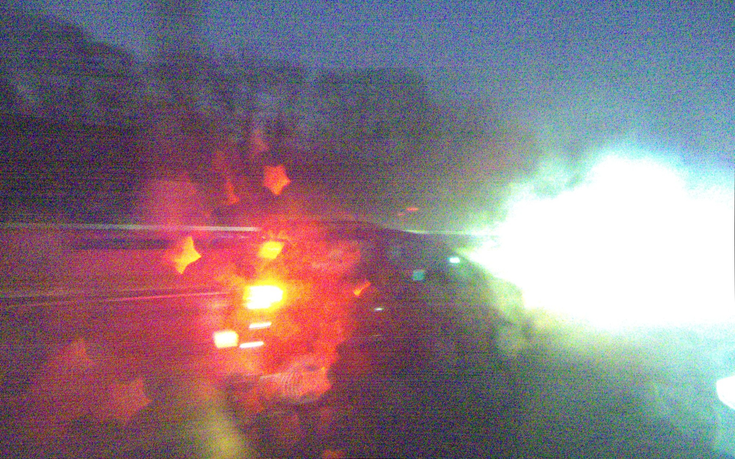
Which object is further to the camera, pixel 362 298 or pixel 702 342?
pixel 702 342

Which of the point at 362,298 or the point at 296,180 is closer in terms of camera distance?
the point at 362,298

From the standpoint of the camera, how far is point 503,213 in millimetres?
55012

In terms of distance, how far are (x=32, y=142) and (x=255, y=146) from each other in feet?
77.0

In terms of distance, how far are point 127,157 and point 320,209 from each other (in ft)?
61.4

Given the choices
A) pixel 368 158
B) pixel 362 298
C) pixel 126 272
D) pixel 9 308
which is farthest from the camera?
pixel 368 158

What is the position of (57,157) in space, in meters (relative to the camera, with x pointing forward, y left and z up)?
(31.72, 26.27, 6.06)

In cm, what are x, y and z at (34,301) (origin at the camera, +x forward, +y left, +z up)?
(770, 686, -135)

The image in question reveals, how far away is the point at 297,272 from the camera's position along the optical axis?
3.18 metres

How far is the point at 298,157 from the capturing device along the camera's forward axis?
5529 centimetres

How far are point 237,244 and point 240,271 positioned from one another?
2.89 feet

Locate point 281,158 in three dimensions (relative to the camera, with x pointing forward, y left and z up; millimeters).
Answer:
(54069, 12807, 10131)

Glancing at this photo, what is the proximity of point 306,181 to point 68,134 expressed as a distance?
2673cm

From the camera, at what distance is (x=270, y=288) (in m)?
2.97

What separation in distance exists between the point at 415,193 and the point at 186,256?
153ft

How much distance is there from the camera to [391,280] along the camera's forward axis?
3679mm

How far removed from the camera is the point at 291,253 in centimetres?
316

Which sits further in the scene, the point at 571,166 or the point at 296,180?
the point at 571,166

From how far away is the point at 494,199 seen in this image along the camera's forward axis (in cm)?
5532

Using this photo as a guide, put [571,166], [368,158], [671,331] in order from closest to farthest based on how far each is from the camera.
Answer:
[671,331] < [368,158] < [571,166]

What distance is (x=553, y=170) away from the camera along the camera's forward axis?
68.7 m

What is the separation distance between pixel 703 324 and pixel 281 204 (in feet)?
118

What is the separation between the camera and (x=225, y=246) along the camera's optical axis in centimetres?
316
